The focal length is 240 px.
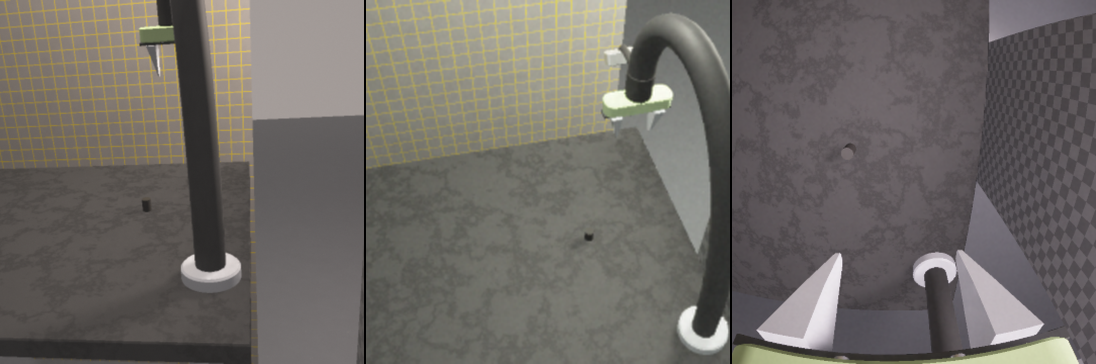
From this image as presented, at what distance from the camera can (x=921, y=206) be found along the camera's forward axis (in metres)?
0.417

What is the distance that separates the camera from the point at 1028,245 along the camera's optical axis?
728mm

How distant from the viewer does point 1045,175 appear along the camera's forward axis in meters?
0.643

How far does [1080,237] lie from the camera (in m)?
0.476

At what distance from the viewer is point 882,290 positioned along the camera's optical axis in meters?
0.504

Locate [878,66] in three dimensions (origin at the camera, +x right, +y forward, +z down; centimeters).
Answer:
(-5.1, 31.7, -16.7)

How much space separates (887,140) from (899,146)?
0.069 ft

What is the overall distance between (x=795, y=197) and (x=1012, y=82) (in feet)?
2.760

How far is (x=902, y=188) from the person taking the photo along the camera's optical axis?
40.0 cm

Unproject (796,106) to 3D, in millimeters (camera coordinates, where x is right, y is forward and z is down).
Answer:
(-183, 331, -118)

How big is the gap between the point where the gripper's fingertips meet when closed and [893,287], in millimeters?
432

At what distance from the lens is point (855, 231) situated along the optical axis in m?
0.432

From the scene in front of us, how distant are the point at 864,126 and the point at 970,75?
0.179 metres

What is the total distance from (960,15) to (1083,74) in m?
0.368

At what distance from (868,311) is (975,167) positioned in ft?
6.055

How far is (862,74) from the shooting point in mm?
320

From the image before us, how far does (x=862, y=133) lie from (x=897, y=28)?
0.546 feet

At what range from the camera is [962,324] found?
195.4cm

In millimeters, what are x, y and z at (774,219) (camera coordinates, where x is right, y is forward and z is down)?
(-274, 413, 75)
